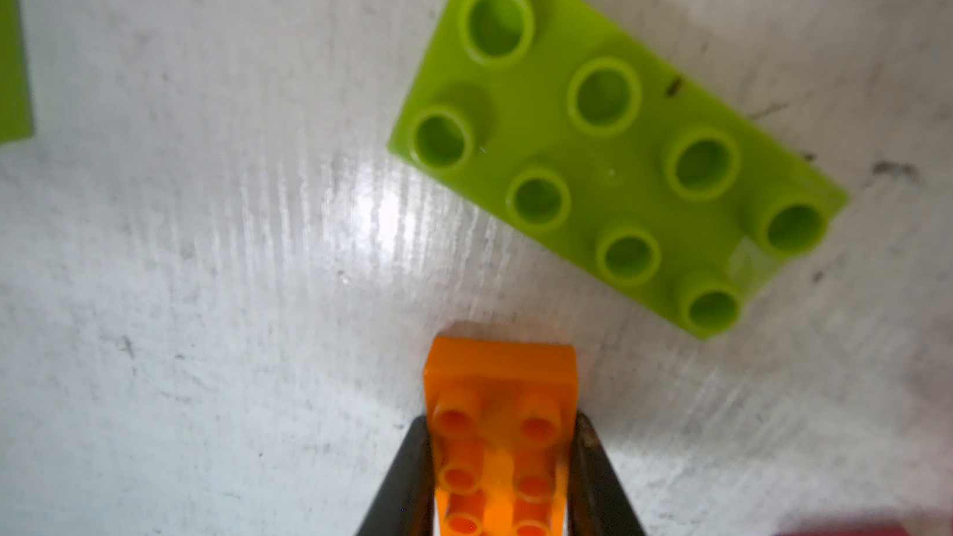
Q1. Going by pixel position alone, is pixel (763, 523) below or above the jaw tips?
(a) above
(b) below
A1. (b)

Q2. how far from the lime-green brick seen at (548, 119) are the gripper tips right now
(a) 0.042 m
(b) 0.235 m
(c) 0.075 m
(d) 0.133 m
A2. (c)

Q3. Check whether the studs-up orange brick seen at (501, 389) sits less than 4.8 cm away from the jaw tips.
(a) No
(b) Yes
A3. (b)

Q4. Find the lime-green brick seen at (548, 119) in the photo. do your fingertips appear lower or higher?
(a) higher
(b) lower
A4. (b)

